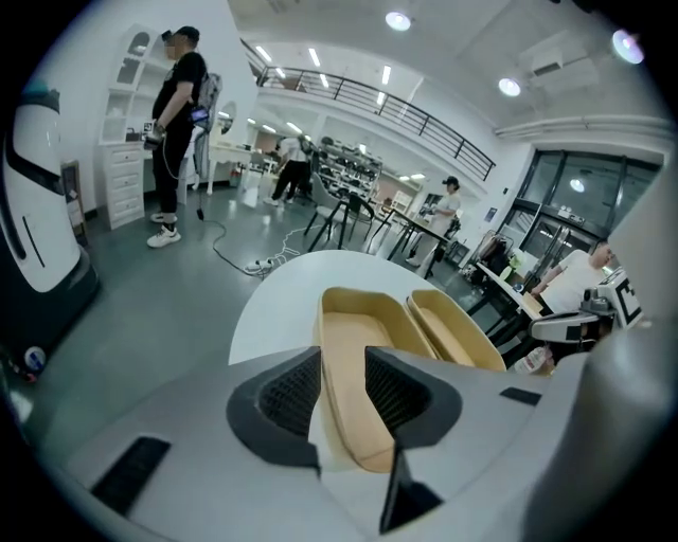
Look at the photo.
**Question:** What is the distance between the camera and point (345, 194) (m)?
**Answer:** 4.571 m

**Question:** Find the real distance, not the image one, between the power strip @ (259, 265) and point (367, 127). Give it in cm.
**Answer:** 456.1 cm

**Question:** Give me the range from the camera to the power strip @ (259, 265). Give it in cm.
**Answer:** 116.8 cm

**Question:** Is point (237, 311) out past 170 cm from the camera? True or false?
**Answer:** false

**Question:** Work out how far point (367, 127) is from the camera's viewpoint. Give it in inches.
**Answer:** 135.1 in

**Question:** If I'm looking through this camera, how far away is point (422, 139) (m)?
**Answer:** 3.321 m

